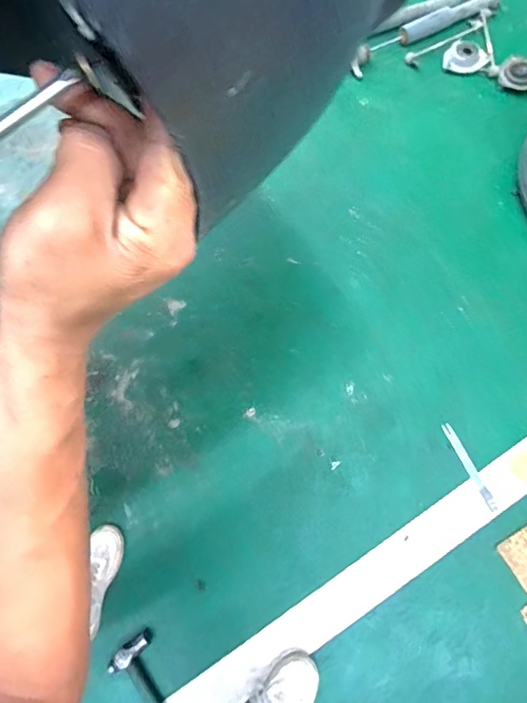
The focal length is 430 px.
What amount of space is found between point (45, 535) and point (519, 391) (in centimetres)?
122.0

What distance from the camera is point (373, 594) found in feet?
3.250

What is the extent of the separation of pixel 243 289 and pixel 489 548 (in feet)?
3.090

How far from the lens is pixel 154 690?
96.8 centimetres

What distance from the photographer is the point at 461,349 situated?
45.66 inches

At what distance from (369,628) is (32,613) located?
101.6 cm

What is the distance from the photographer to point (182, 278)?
4.287ft

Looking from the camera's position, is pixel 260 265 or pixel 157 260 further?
pixel 260 265

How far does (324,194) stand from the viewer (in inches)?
53.42

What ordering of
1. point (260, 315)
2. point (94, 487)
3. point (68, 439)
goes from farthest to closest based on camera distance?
point (260, 315), point (94, 487), point (68, 439)

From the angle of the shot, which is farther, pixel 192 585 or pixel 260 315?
pixel 260 315

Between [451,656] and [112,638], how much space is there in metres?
0.793

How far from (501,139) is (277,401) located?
1105 millimetres

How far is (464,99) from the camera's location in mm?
1463

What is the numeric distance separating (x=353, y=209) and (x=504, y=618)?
45.73 inches

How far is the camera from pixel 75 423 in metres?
0.227

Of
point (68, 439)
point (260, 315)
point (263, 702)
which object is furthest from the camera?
point (260, 315)

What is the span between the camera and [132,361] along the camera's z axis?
1244 mm

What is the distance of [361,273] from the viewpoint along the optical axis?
4.233 feet

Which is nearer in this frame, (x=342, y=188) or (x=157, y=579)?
(x=157, y=579)

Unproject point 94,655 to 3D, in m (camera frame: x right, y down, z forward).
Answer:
(-0.398, 0.714, 1.006)

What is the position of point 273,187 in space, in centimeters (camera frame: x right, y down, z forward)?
(3.2, -52.1, 135.9)

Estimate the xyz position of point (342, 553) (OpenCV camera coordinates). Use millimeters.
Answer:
(191, 490, 1039)
